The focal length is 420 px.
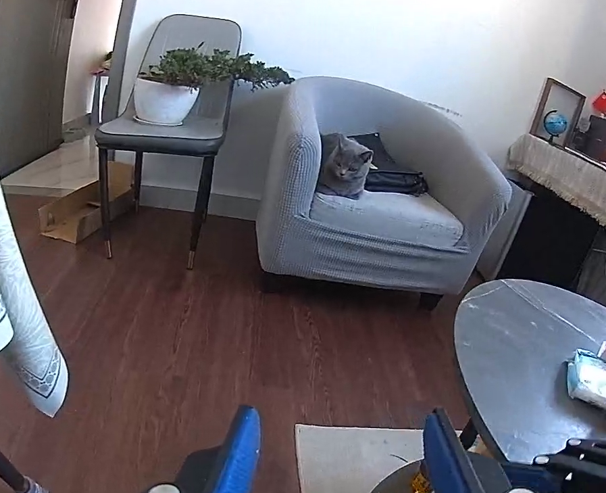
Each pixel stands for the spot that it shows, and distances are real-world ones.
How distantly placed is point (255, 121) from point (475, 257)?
3.218ft

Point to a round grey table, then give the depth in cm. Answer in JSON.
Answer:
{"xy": [534, 364], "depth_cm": 33.6}

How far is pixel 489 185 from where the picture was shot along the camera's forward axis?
114.7cm

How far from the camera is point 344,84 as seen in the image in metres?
1.466

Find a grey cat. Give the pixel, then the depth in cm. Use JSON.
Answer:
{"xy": [344, 172], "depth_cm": 108.3}

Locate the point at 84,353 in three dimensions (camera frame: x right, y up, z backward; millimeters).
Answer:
(-548, -242, -902)

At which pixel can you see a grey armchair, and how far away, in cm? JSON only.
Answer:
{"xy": [378, 201], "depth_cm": 120.1}

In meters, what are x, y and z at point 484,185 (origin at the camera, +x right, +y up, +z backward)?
(0.541, 0.198, -1.163)

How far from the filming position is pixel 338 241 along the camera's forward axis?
1163mm

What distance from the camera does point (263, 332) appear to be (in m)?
1.128

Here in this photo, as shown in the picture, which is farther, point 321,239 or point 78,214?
point 78,214

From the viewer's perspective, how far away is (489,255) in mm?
1737

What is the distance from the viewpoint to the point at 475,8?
1427 millimetres

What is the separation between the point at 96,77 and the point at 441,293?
2.933 meters

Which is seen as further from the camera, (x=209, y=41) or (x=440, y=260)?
(x=209, y=41)

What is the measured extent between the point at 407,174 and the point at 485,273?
72.2cm

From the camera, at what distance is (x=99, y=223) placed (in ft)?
4.786

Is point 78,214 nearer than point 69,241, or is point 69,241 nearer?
point 69,241

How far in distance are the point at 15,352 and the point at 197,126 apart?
42.11 inches

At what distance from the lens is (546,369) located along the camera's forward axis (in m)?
0.331

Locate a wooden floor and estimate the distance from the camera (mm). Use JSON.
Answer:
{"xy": [182, 351], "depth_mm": 993}
